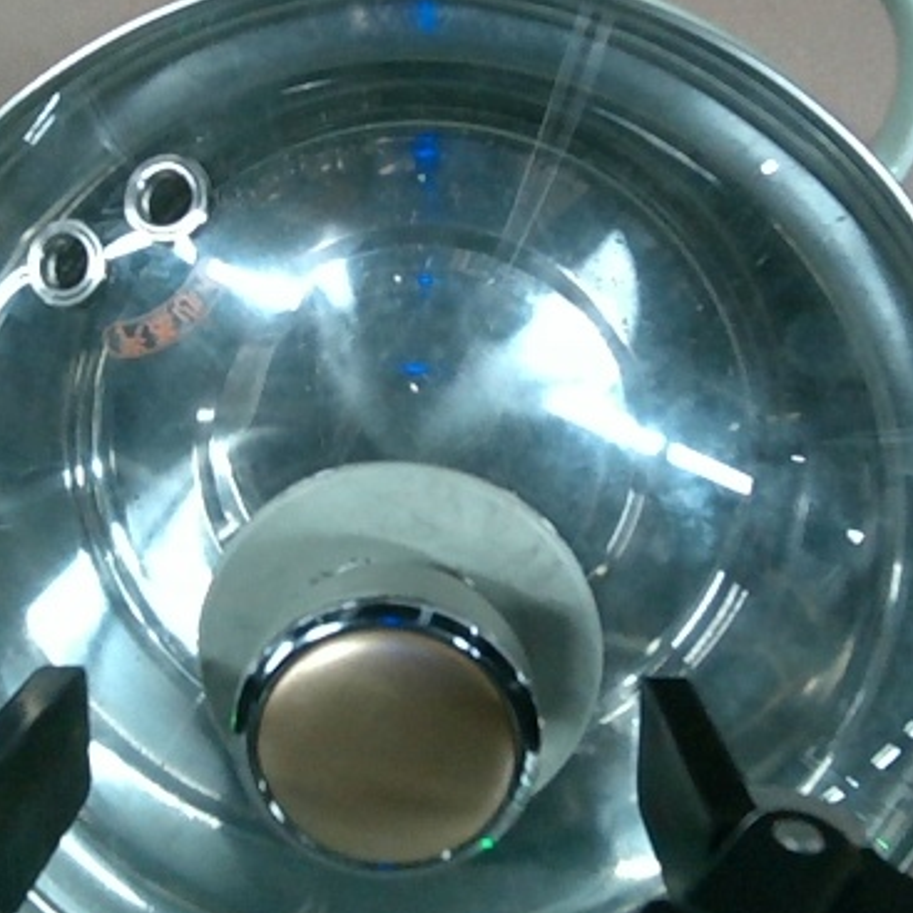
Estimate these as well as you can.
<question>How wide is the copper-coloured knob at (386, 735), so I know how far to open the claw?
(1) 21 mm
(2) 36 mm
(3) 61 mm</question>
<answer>(2)</answer>
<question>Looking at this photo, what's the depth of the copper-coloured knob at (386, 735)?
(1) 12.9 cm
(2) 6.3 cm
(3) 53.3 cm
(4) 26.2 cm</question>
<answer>(1)</answer>
